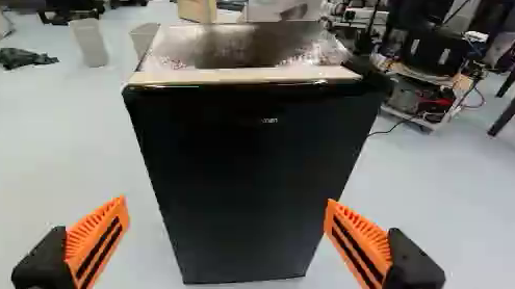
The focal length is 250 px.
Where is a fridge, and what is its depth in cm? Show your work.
Pixel: (245, 180)
Endpoints: (141, 155), (362, 149)
Size in the image = √((362 − 141)² + (155 − 149)²) = 221 px
Actual size ≈ 46.7 cm
Depth = focal length × actual size ÷ size in the image = 250 × 46.7 ÷ 221 = 52.8 cm
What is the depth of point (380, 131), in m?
1.673
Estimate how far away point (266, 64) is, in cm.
50.6
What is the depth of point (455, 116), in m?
1.809
